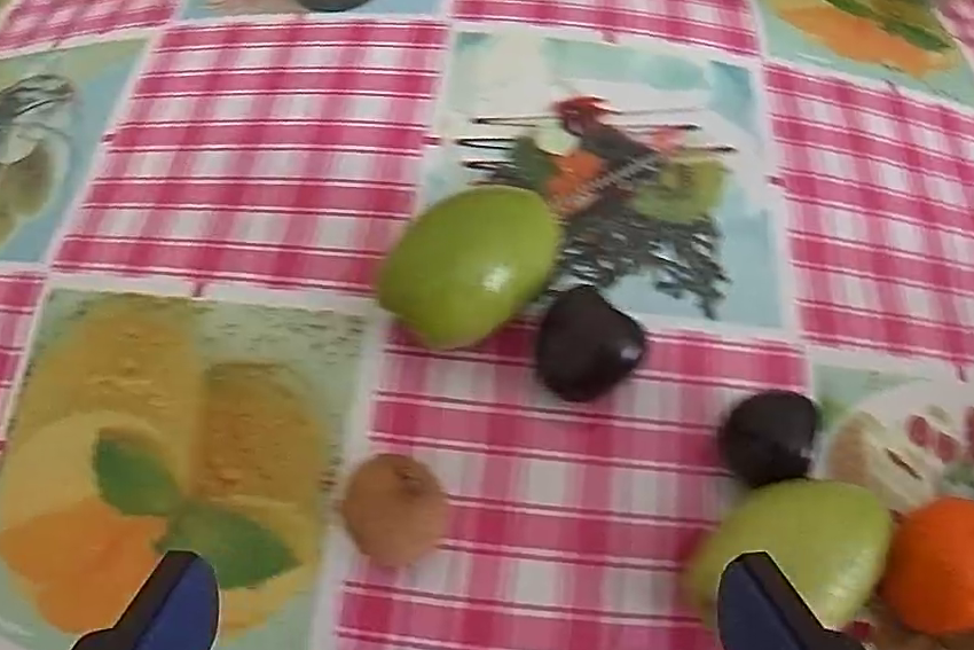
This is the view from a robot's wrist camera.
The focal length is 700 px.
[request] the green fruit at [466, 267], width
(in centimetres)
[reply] It measures about 3.7 centimetres.
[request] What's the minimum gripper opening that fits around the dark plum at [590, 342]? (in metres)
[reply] Around 0.027 metres, I'd say.
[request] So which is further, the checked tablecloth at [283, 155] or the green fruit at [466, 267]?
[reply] The checked tablecloth is the farther one.
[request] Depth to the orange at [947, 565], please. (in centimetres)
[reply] The depth is 14.0 centimetres.
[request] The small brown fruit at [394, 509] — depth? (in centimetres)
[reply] 15.9 centimetres or so.
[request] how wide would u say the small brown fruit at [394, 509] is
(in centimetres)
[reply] Best guess: 2.5 centimetres.
